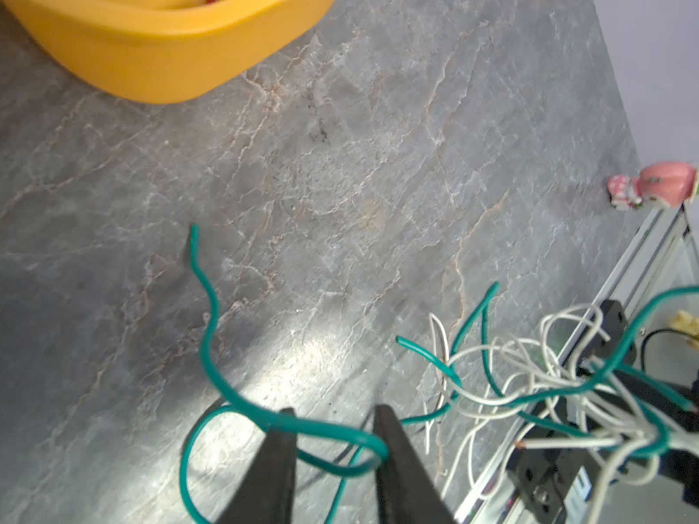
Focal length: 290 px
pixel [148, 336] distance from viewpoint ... 12 cm
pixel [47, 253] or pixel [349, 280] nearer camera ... pixel [47, 253]
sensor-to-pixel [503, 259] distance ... 24 cm
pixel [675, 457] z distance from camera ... 21 cm
